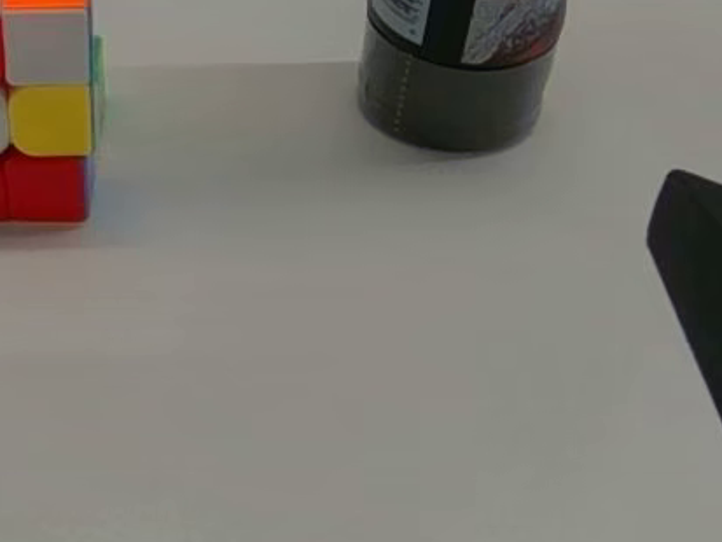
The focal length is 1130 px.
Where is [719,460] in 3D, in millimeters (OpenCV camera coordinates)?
(66, 36, 228)

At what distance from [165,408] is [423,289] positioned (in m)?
0.066

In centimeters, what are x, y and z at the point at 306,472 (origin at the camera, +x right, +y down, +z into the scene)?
(-1.1, 3.8, 21.3)

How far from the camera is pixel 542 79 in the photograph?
0.290m

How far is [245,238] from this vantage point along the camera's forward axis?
0.858 feet

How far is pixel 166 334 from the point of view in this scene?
23.5 centimetres

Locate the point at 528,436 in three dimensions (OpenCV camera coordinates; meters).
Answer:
(0.031, 0.032, 0.227)

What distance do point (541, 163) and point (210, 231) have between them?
0.286 feet

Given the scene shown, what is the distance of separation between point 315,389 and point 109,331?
4.5 centimetres

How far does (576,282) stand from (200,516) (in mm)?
104

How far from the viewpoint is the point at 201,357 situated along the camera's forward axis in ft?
0.762

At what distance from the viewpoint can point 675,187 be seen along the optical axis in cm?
12.4

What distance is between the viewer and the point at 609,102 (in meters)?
0.318

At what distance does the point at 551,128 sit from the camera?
307 millimetres

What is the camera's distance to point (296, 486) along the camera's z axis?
0.691 ft

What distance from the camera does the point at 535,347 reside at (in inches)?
9.65

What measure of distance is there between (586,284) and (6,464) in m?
0.133
